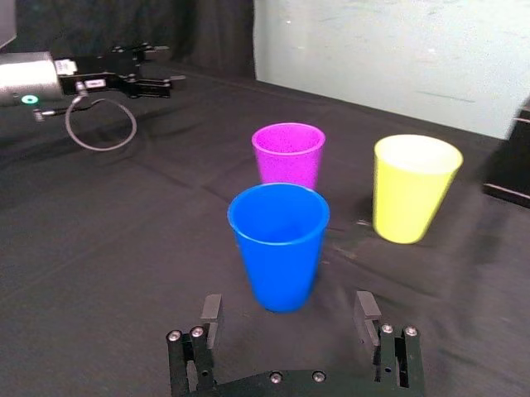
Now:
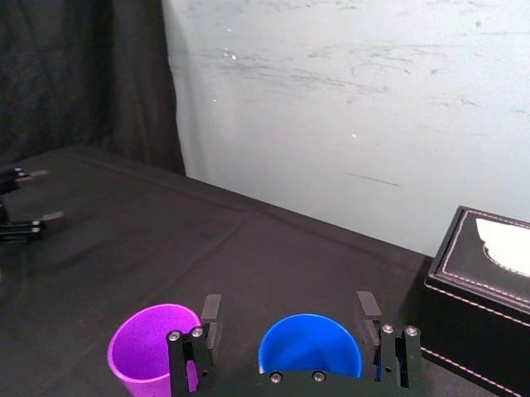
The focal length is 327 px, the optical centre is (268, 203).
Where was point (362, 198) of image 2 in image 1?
[430, 117]
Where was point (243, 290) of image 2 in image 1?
[332, 152]
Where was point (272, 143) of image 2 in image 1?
[343, 64]
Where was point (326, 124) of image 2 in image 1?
[403, 39]
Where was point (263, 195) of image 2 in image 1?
hidden
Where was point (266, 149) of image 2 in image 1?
[336, 70]
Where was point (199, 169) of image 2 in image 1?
hidden
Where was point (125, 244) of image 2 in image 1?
[223, 122]
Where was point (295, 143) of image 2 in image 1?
[367, 62]
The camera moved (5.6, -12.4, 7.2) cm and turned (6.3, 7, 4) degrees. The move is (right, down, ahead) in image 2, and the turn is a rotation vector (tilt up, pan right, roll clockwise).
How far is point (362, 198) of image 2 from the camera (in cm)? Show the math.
Match in image 1: (430, 117)
Lens distortion: small
Corrected for the turn = (430, 117) rotated by (-6.3, -7, -4) degrees = (375, 149)
Shift in y = 149 - 198 = -49 px
Pixels from centre = 149 - 203 = -54 px
Depth = (focal length * move down - pixels from centre * move ahead) / shift = (327 * (-12.4) - (-54) * 7.2) / (-49) = (-4054.8 - (-388.8)) / (-49) = -3666 / (-49) = 74.8 cm
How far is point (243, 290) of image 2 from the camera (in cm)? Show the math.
Match in image 1: (332, 152)
Lens distortion: small
Corrected for the turn = (332, 152) rotated by (-6.3, -7, -4) degrees = (288, 186)
Shift in y = 186 - 290 = -104 px
Pixels from centre = 186 - 203 = -17 px
Depth = (focal length * move down - pixels from centre * move ahead) / shift = (327 * (-12.4) - (-17) * 7.2) / (-104) = (-4054.8 - (-122.4)) / (-104) = -3932.4 / (-104) = 37.8 cm
